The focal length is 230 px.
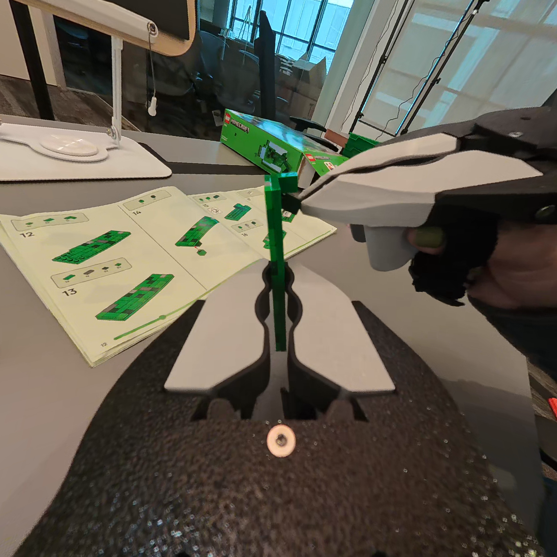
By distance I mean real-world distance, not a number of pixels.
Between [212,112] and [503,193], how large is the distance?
390.8 centimetres

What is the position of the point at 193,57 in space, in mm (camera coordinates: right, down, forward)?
(-1031, -2669, 2820)

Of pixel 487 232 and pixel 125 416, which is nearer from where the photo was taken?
pixel 125 416

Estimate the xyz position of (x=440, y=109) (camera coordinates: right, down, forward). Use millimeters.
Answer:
(2252, -2341, 3242)

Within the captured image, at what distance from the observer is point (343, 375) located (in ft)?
0.220

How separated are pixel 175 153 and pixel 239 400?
0.521 meters

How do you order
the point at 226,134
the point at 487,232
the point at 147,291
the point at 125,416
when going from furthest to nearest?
1. the point at 226,134
2. the point at 147,291
3. the point at 487,232
4. the point at 125,416

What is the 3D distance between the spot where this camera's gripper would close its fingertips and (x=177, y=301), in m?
0.113

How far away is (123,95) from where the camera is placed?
115.63 inches

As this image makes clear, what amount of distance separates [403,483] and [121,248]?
0.267 meters

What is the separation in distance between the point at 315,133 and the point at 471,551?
4445 millimetres

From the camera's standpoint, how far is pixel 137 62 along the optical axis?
8.526ft

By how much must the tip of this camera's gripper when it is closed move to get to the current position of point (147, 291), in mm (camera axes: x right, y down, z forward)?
(-115, 20, 60)

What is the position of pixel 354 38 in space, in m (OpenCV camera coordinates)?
(1.071, -3.389, 3.299)

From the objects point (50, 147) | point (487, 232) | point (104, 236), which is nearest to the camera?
point (487, 232)

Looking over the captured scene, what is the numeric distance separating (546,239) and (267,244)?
254 millimetres

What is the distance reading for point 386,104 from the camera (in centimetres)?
357.8

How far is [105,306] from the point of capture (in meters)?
0.182

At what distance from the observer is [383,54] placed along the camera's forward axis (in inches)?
57.69

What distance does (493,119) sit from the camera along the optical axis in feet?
0.412

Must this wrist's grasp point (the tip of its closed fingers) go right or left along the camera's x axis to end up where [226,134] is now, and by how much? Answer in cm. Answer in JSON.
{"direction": "left", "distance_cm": 13.3}

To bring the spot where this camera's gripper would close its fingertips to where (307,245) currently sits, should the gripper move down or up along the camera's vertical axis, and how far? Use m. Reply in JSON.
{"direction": "up", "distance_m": 0.042}

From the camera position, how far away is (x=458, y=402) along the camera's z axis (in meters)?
0.228

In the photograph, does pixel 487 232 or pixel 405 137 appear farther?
pixel 405 137

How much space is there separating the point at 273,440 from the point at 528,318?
0.179m

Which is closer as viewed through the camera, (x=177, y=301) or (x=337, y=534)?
(x=337, y=534)

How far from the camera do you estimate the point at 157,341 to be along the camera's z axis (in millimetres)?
77
